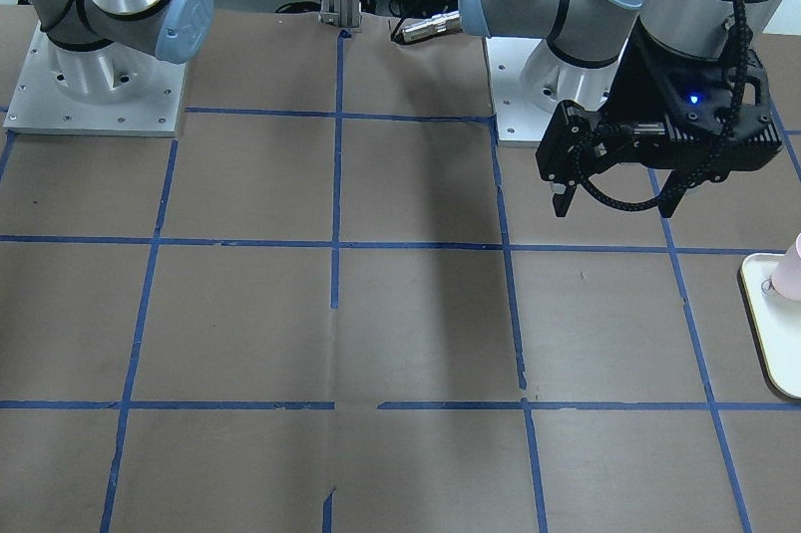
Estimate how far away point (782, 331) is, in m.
0.931
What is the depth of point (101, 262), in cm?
94.1
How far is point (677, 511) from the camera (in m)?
0.804
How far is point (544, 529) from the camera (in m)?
0.791
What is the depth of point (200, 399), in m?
0.849
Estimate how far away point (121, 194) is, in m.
0.995
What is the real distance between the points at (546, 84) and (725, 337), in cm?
46.7
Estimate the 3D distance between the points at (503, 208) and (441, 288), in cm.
17.0
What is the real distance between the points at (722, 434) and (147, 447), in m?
0.699
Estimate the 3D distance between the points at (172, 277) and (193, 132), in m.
0.255
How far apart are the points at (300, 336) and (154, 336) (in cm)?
18.8
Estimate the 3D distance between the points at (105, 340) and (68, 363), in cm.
5.1
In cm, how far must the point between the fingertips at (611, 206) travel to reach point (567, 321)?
35.6
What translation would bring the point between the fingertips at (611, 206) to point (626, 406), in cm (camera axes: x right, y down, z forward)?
10.6, 21.3, 27.3
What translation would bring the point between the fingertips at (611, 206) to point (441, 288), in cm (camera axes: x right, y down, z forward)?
-12.0, 6.3, 34.7
